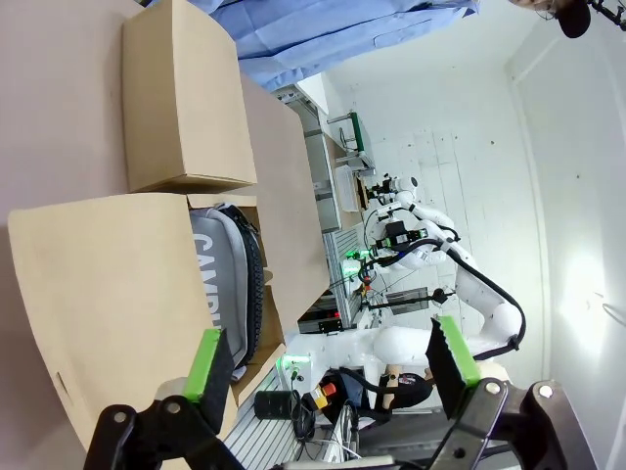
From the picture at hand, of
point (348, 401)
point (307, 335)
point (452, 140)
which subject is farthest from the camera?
point (452, 140)

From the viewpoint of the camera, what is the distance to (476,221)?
3324mm

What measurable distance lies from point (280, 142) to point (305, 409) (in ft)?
2.680

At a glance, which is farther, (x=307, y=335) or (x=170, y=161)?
(x=307, y=335)

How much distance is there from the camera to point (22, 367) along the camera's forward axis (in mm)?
209

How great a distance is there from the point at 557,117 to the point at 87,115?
3.140 meters

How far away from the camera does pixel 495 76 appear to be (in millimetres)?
3069

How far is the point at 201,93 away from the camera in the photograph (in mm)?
393

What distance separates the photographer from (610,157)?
1.715 metres

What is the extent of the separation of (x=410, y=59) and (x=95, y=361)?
356.3cm

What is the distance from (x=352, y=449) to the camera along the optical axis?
1.219 meters

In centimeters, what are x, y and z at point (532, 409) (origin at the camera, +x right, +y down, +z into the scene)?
(6.2, 4.7, 7.8)

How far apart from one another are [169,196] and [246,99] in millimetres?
510

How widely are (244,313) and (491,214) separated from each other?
3.422 metres

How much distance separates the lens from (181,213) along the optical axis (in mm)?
339

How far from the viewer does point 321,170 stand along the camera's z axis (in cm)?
220.8

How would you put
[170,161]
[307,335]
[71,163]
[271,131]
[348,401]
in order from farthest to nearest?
[348,401]
[307,335]
[271,131]
[170,161]
[71,163]

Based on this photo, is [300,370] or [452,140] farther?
[452,140]

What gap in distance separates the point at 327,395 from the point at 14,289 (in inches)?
43.44

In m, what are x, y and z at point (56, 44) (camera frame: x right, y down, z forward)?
(-0.272, -0.207, 0.262)

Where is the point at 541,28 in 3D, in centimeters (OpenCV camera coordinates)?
(185.9, -171.8, 208.3)

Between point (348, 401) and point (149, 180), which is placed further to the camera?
point (348, 401)

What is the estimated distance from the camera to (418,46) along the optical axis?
9.249ft
